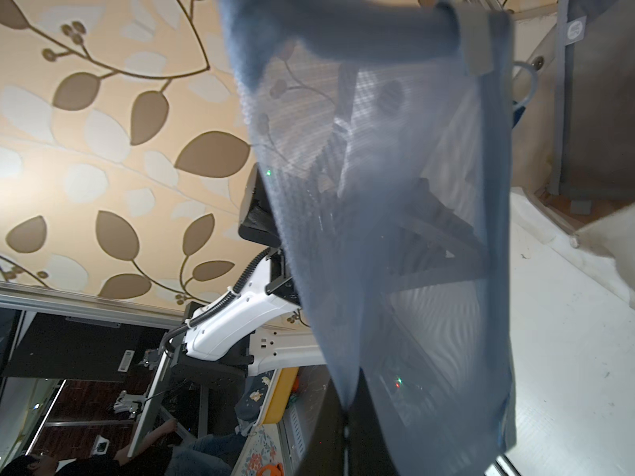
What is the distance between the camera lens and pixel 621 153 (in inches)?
9.84

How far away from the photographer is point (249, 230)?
0.259 m

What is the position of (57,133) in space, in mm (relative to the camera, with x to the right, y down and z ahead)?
(-466, -177, 523)

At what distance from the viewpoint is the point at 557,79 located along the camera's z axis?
284 millimetres

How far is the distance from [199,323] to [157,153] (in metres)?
0.379

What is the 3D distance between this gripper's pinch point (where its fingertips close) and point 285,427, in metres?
1.002

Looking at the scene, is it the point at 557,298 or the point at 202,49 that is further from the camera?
the point at 202,49

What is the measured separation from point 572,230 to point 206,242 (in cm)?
69.1

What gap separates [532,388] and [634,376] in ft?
0.391

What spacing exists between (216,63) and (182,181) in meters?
0.238

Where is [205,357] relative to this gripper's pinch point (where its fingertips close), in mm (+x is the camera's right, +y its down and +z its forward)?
(-157, 100, 279)

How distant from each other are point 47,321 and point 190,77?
2.217 ft

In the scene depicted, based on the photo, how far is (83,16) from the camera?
466mm

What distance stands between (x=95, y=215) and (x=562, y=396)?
879mm

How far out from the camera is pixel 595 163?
268 mm

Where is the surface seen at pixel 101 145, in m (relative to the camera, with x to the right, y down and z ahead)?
(-0.411, -0.165, 0.547)

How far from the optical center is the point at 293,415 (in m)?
0.900

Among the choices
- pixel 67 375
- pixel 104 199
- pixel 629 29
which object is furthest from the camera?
pixel 67 375

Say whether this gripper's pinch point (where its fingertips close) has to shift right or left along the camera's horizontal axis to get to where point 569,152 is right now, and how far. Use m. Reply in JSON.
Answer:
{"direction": "right", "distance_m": 0.288}

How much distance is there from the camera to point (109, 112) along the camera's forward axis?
1.735 feet

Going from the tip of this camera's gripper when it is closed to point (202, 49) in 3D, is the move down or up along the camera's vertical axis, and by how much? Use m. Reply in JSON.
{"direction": "up", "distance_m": 0.386}

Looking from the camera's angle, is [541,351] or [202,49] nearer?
[541,351]

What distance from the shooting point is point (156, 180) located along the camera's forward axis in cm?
60.0

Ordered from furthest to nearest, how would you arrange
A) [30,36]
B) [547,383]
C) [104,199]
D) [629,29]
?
[104,199]
[30,36]
[547,383]
[629,29]

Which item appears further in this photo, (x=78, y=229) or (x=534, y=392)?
(x=78, y=229)

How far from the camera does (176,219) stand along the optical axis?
0.648 meters

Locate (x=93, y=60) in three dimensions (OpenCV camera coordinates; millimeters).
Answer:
(-385, -287, 492)
